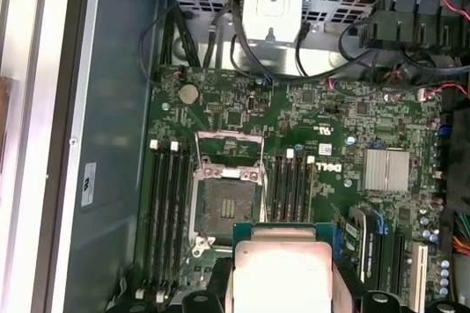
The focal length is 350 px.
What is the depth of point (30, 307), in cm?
20.4
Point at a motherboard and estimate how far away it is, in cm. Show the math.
Position in the image: (243, 149)
Endpoints: (142, 182), (434, 203)
Span in the image = √((434 − 142)² + (203 − 182)²) = 293 px
True span ≈ 30.2 cm
Distance = focal length × true span ÷ span in the image = 350 × 30.2 ÷ 293 = 36.1 cm
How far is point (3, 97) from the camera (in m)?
0.375
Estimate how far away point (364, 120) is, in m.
0.365
